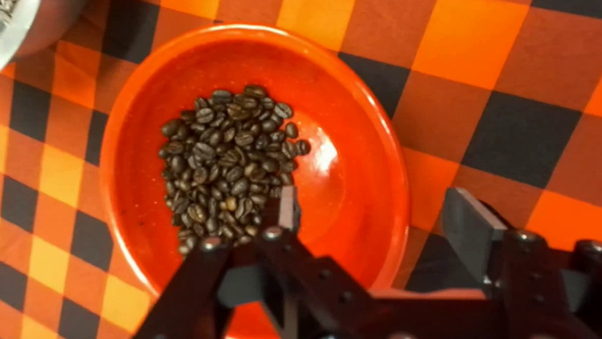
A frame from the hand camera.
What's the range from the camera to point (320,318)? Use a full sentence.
The camera's distance to point (320,318) comes out to 8.7 centimeters.
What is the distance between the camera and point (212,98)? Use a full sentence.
The camera is separated from point (212,98) by 22.9 centimeters.
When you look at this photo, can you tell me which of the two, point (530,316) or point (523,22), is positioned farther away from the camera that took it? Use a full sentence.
Comparing point (530,316) with point (523,22), the object at greater depth is point (523,22).
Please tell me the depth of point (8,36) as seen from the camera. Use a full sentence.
The distance from the camera to point (8,36) is 19.0 centimeters.
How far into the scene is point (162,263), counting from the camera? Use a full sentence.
Point (162,263) sits 23.5 centimeters from the camera.
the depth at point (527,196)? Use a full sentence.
Relative to the camera, point (527,196) sits at a depth of 19.4 centimeters.
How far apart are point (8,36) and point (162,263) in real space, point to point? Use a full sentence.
The vector from point (8,36) to point (162,263) has a length of 14.7 centimeters.
